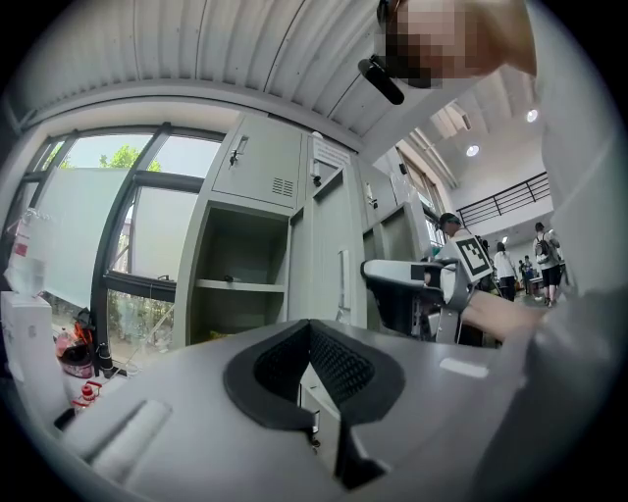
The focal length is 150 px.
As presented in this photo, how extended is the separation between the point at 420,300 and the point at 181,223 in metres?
1.436

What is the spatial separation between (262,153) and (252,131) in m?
0.125

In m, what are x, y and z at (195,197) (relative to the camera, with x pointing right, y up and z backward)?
(-0.967, 0.429, -1.006)

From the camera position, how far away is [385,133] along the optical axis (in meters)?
1.278

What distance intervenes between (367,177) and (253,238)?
661mm

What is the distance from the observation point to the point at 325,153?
607mm

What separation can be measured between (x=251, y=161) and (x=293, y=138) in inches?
9.68

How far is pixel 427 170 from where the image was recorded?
13.668 feet

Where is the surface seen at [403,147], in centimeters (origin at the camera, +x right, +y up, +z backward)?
(267.6, 298.9, -343.9)

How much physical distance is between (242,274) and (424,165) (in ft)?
20.130

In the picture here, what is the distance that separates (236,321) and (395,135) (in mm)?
2131

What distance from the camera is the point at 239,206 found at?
38.6 centimetres

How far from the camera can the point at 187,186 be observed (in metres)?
0.934

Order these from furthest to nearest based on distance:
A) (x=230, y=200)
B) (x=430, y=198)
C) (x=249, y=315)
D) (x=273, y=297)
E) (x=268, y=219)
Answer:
(x=430, y=198) → (x=249, y=315) → (x=273, y=297) → (x=268, y=219) → (x=230, y=200)

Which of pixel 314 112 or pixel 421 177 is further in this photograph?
pixel 421 177

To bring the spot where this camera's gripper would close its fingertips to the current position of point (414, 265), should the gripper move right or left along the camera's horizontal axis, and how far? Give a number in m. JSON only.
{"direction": "right", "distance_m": 0.115}

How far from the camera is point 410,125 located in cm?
110.9

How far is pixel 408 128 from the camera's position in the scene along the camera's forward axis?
1148mm

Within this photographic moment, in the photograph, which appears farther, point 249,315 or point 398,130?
point 398,130

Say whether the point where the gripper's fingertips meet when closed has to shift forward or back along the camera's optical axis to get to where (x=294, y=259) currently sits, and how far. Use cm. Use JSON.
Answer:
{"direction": "forward", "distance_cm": 27.8}

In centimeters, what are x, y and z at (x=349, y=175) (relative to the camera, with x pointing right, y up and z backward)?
(6.5, 13.0, -24.0)

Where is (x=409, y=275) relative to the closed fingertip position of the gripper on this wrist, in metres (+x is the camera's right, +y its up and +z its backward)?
(0.107, 0.023, -0.046)

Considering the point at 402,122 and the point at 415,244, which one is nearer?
the point at 415,244

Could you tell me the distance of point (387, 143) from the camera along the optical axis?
4.514ft

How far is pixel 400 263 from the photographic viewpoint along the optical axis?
0.543ft

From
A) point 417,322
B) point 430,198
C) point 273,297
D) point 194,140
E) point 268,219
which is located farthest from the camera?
point 430,198

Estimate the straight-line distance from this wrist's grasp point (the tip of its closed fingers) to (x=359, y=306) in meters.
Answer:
0.088
